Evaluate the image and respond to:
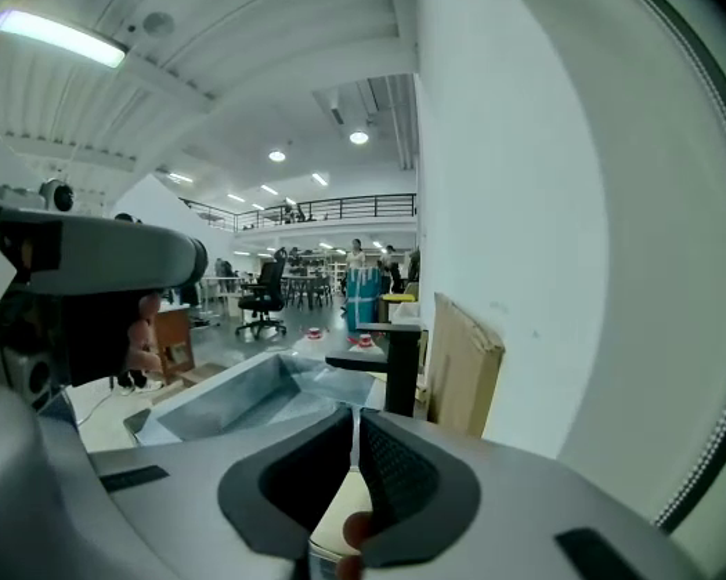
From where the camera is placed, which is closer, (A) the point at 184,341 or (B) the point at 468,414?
(B) the point at 468,414

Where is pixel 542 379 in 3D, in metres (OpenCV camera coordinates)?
(0.102, 0.049, 0.091)

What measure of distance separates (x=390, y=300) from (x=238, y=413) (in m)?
2.147

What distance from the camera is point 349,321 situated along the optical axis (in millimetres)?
2839

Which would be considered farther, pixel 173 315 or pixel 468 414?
pixel 173 315

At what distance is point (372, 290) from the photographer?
2779mm

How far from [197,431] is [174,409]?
8.3 cm

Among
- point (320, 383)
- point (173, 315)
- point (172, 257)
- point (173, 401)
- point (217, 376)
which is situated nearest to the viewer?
point (172, 257)

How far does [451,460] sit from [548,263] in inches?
4.51

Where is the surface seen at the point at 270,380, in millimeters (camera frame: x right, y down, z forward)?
(-297, 289, 598)

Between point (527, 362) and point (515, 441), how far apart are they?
5.5 centimetres

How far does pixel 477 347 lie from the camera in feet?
0.611

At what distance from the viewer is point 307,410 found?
0.536m

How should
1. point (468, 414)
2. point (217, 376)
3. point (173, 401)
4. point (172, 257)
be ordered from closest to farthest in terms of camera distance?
point (172, 257), point (468, 414), point (173, 401), point (217, 376)

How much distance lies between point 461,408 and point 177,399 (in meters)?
0.535

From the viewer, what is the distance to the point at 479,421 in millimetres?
164

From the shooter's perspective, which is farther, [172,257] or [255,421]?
[255,421]

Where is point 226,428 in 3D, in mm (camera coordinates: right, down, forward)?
(-344, 347, 402)

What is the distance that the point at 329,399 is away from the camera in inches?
23.30

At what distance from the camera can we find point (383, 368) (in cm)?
32.7

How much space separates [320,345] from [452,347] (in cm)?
105.3

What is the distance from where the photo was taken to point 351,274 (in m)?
2.743

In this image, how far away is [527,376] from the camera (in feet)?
0.355
